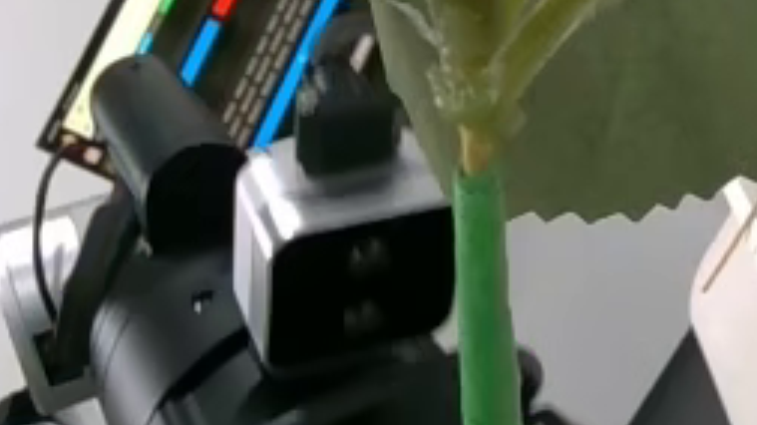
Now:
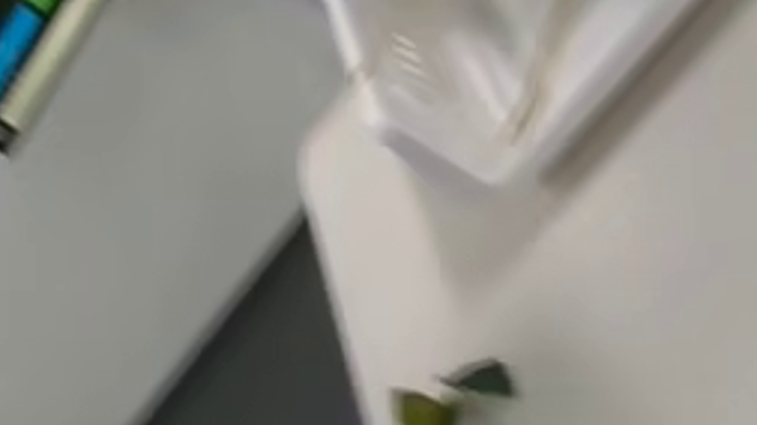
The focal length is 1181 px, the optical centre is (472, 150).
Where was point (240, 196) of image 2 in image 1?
[629, 326]
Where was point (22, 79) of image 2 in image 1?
hidden
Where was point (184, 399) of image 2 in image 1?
out of view
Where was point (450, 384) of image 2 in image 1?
out of view
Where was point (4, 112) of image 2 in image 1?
hidden
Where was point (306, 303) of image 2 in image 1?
out of view
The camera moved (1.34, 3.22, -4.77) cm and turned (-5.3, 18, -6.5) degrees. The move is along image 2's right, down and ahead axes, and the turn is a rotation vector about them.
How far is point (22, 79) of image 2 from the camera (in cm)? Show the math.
Same point in image 1: hidden, so can't triangulate
Depth ≈ 190.0 cm
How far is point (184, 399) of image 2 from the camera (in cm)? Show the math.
Same point in image 1: out of view, so can't triangulate
Depth ≈ 284.7 cm
